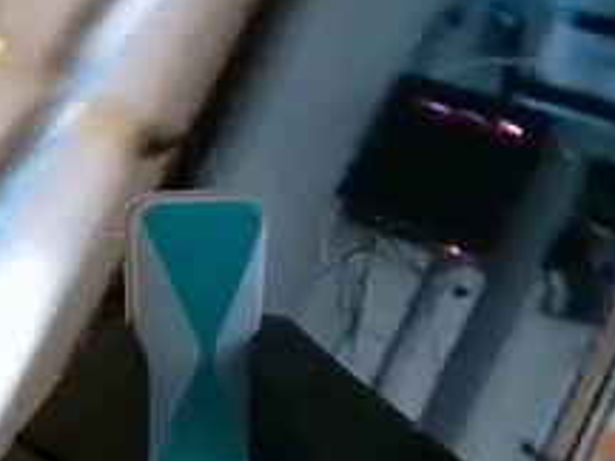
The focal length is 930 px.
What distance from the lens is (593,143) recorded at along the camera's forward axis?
316.1cm

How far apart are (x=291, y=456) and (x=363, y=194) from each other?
9.684 ft

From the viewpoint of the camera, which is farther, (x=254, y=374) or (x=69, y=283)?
(x=69, y=283)

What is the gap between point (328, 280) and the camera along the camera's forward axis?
10.535ft

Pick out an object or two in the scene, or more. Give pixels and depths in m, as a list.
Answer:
- teal-and-white patterned utensil (197, 334): 0.098 m

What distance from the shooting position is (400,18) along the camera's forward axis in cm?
286.9

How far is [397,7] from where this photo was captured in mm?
2836

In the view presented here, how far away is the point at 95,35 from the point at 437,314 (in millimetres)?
3069

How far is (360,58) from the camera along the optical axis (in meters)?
2.738

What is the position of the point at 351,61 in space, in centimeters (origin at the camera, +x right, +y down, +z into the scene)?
(11.3, -48.2, 270.7)

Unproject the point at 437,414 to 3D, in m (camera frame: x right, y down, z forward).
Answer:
(0.379, 0.566, 3.030)

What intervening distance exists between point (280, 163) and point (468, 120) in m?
0.742

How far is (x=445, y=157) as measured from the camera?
3.008m

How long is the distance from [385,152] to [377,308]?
63.2cm

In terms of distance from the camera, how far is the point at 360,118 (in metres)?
2.923

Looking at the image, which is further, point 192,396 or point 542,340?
point 542,340

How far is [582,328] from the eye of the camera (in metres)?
3.186

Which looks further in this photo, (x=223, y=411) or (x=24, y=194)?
(x=24, y=194)
